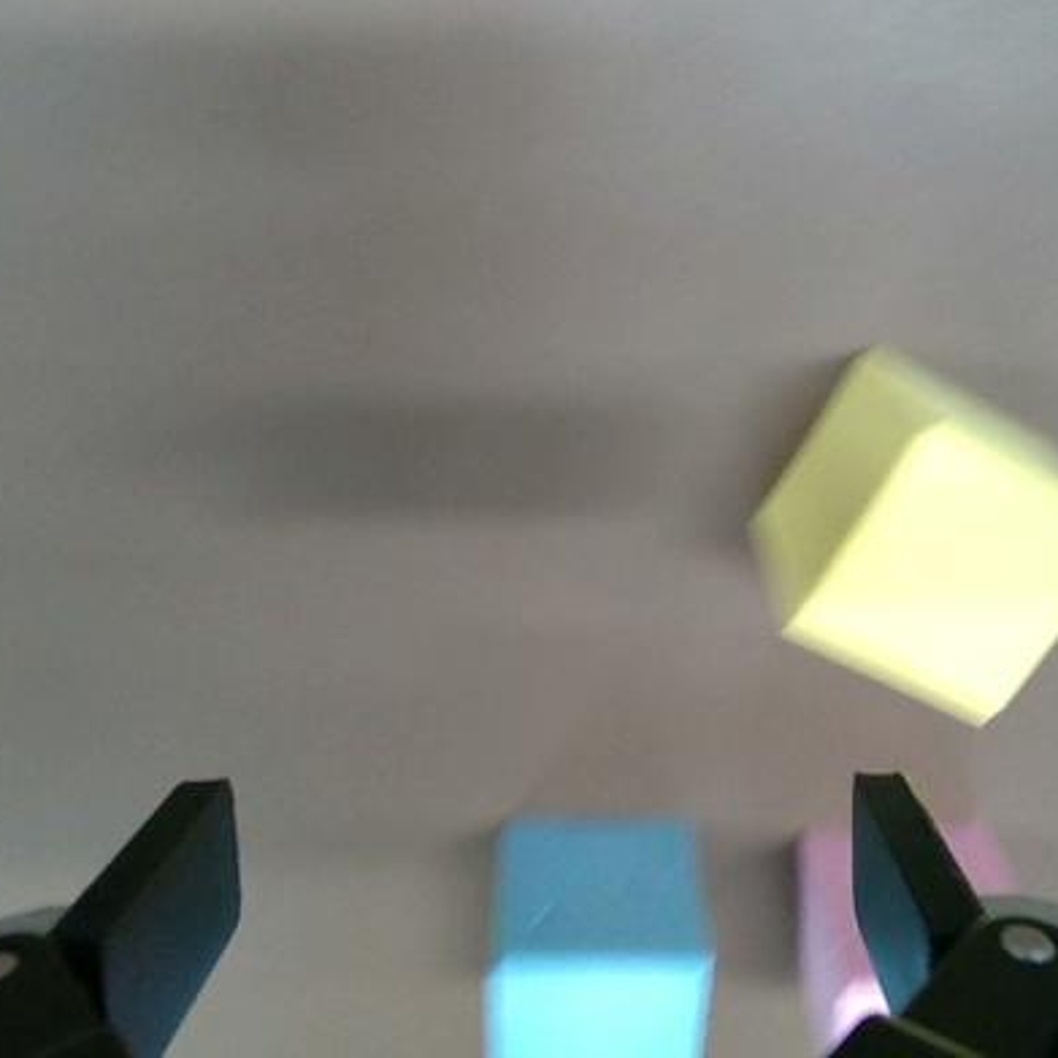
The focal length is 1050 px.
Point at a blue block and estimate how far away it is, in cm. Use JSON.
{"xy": [604, 956], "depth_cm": 30.1}
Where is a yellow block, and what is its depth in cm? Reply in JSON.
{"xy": [929, 542], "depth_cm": 25.2}
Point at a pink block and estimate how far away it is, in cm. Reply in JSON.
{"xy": [840, 983], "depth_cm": 30.0}
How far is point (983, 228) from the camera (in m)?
0.281
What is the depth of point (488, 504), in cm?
30.7
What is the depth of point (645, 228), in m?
0.280
